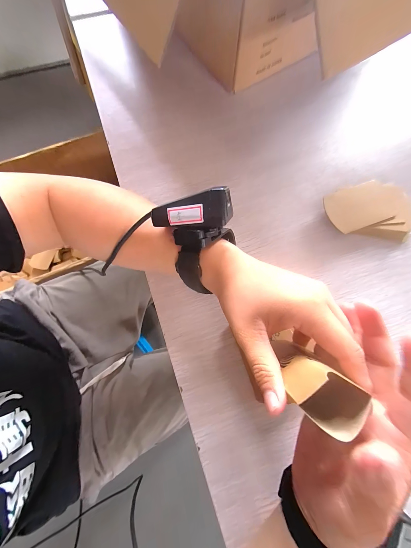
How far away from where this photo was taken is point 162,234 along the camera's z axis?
0.221 m

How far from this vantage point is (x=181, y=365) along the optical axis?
0.860ft

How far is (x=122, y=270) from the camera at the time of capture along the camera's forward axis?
1.553ft

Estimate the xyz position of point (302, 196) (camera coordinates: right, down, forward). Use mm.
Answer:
(140, -111, 314)

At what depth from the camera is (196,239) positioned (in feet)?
0.635

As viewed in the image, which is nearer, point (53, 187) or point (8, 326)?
point (53, 187)

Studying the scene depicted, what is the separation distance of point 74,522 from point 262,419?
0.557 metres

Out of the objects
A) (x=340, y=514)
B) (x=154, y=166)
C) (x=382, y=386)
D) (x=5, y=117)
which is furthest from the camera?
(x=5, y=117)

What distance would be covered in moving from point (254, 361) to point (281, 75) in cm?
47.0

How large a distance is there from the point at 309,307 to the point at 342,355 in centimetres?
3.7

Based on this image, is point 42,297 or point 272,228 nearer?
point 272,228

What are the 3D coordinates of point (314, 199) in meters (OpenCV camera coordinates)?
(0.157, -0.106, 0.314)

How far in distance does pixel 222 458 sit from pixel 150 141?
439 millimetres

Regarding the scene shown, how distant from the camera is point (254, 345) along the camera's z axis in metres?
0.169

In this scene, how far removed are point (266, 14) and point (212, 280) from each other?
35.6 cm

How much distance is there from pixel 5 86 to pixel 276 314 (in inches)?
84.93

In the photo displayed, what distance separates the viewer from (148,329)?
0.936 metres

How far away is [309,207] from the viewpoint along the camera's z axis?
313 mm

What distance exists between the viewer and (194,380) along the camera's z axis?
258 millimetres

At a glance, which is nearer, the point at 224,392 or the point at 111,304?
the point at 224,392

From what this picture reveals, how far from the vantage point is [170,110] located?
359mm

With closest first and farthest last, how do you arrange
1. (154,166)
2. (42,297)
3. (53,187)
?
(53,187), (154,166), (42,297)

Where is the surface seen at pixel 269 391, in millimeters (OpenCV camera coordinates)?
(44, 81, 150)
